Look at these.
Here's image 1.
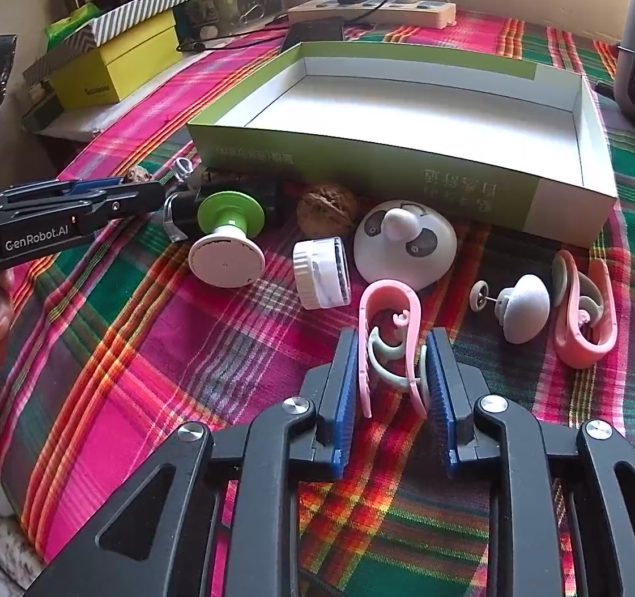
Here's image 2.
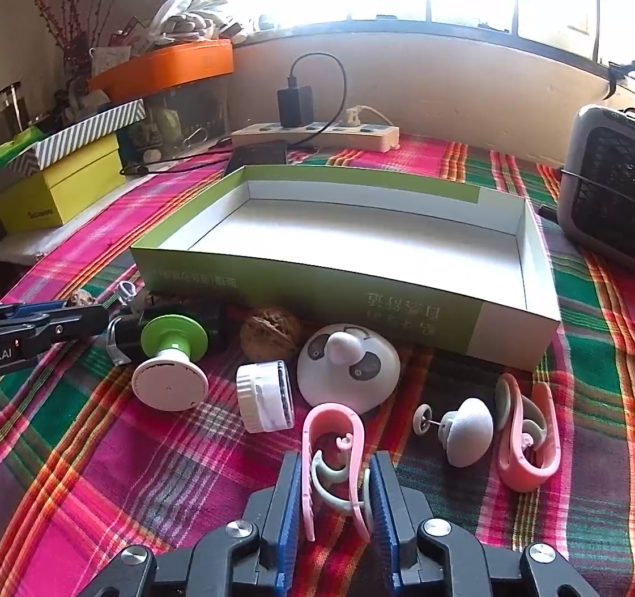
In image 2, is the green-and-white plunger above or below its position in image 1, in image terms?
below
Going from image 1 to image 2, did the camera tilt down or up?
up
